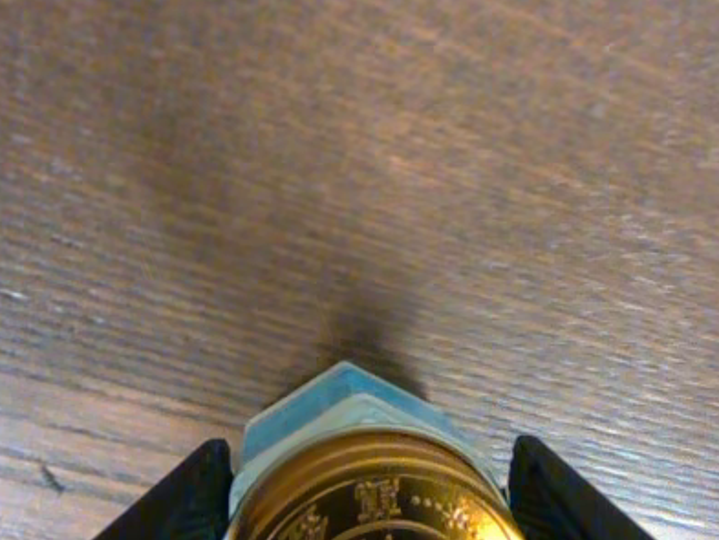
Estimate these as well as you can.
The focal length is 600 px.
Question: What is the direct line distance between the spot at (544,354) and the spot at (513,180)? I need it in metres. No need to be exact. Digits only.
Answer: 0.04

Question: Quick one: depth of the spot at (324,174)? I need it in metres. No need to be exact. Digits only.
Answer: 0.12

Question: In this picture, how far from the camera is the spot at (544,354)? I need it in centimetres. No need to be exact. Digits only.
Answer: 13

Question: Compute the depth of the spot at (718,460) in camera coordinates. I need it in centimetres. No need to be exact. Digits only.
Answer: 13

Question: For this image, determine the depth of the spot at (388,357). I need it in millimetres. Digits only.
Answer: 122

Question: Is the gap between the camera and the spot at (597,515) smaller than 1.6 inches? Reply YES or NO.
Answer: NO

